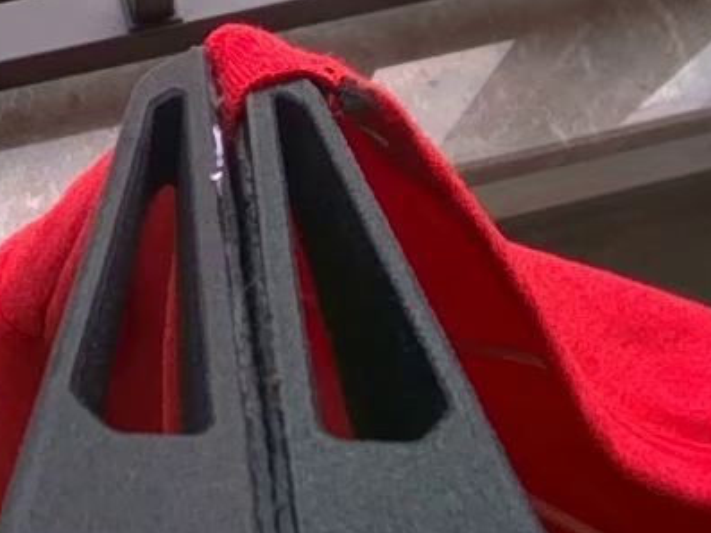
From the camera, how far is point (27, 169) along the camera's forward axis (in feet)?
1.887

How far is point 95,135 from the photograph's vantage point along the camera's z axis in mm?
584

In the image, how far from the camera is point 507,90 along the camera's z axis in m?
0.635

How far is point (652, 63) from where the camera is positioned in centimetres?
65.3

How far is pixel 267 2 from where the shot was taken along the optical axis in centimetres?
55.7

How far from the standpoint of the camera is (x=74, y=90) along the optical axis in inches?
23.18

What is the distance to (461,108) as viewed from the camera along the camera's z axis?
628 millimetres

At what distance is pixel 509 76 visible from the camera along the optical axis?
63.6 cm
